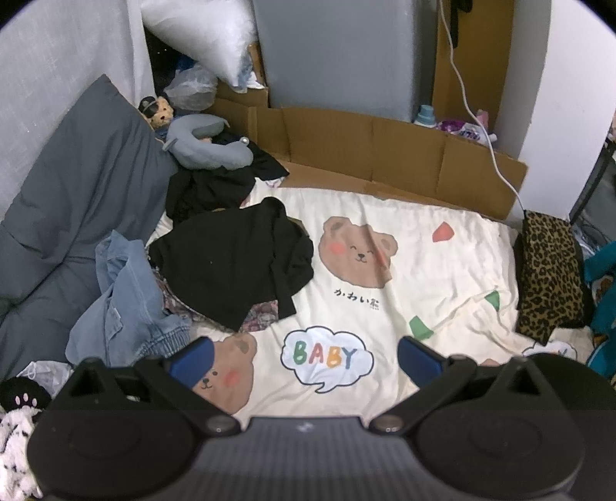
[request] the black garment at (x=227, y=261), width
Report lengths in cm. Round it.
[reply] ~33cm
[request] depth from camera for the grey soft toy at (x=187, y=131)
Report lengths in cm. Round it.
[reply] ~74cm
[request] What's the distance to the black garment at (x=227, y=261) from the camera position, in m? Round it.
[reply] ~0.59m
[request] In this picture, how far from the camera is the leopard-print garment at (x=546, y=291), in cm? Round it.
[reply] ~49cm
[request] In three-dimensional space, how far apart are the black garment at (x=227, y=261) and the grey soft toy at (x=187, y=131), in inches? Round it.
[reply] ~19in
